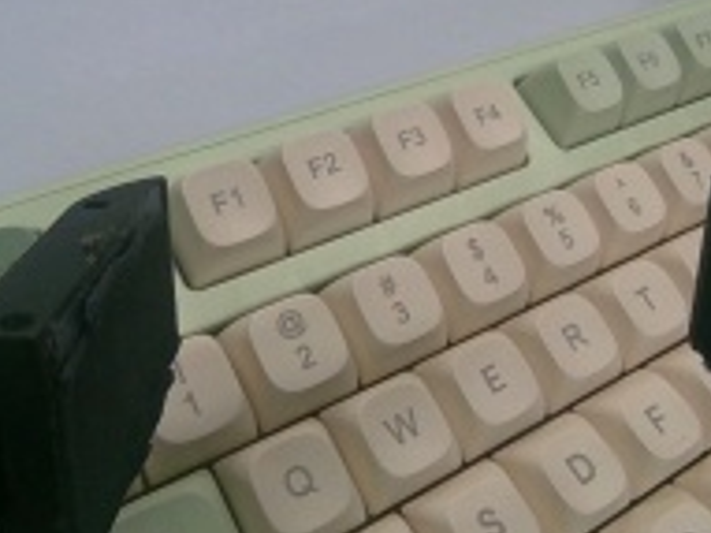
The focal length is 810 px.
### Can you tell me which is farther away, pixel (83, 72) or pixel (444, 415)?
Pixel (83, 72).

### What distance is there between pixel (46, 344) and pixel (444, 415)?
About 7.9 cm.

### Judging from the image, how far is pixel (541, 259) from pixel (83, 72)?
About 11.7 cm.

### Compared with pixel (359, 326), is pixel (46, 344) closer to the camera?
Yep.

